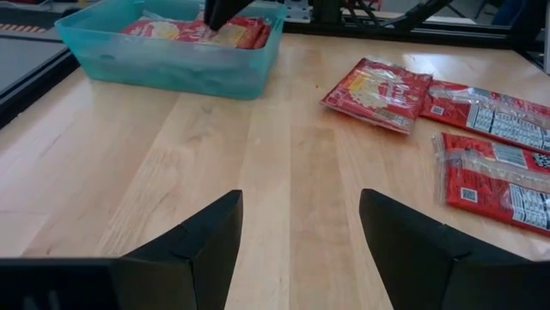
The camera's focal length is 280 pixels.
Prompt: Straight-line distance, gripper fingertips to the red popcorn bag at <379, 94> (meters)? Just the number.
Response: 0.284

